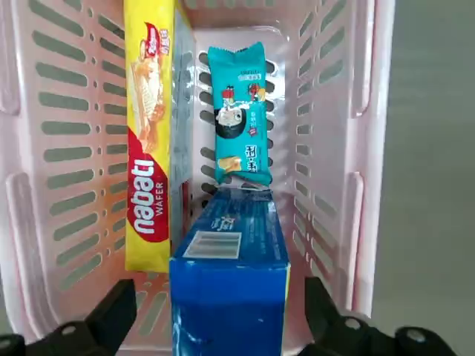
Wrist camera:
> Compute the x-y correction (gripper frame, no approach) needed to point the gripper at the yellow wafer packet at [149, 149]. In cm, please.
5.3 centimeters left / 7.0 centimeters up
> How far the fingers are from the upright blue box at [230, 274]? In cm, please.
approx. 3.4 centimeters
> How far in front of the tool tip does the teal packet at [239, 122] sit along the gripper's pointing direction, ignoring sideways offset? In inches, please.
approx. 4.1 inches
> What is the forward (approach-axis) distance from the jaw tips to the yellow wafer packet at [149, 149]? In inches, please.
approx. 1.9 inches
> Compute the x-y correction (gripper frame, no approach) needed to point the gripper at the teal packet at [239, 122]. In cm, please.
0.9 centimeters right / 9.2 centimeters up
